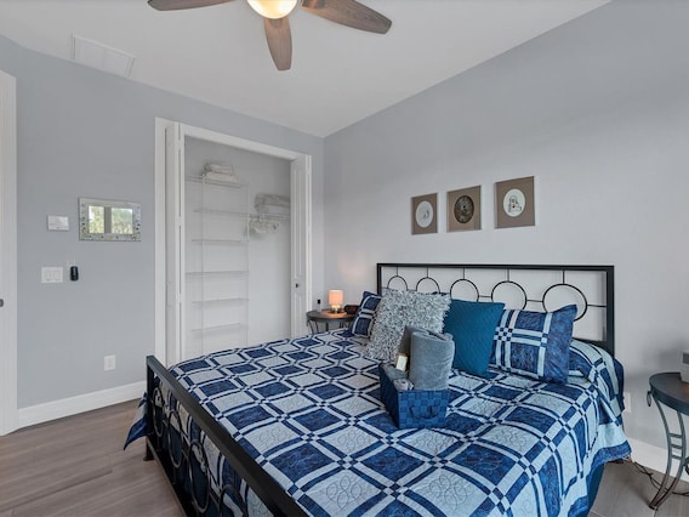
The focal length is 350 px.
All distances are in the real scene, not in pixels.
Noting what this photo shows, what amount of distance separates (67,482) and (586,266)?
3198 mm

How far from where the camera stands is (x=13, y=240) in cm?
252

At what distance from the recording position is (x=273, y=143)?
3.85m

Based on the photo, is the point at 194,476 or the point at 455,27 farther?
the point at 455,27

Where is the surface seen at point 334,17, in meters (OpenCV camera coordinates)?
(-0.05, -1.26, 1.83)

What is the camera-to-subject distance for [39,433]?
2.48 metres

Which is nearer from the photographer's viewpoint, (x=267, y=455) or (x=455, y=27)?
(x=267, y=455)

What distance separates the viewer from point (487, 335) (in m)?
1.90

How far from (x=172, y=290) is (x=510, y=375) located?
2680mm

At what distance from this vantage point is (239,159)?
4.12 meters

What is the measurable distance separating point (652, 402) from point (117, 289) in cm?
379

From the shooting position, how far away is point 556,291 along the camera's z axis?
2224mm

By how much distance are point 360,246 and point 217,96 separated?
197 cm

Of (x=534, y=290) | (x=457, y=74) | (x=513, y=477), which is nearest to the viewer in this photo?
(x=513, y=477)

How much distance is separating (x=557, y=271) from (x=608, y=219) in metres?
0.42

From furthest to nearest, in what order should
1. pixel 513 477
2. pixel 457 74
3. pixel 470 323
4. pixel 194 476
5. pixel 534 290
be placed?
pixel 457 74
pixel 534 290
pixel 470 323
pixel 194 476
pixel 513 477

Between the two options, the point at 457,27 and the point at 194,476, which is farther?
the point at 457,27

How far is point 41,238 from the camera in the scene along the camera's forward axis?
8.69ft

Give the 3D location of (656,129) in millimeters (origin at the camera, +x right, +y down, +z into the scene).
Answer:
(1705, -705, 1834)

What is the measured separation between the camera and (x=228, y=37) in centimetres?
240

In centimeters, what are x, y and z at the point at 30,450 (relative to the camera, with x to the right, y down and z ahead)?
(-198, 121, 227)

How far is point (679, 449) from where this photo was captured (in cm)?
173

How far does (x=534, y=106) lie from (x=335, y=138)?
228cm
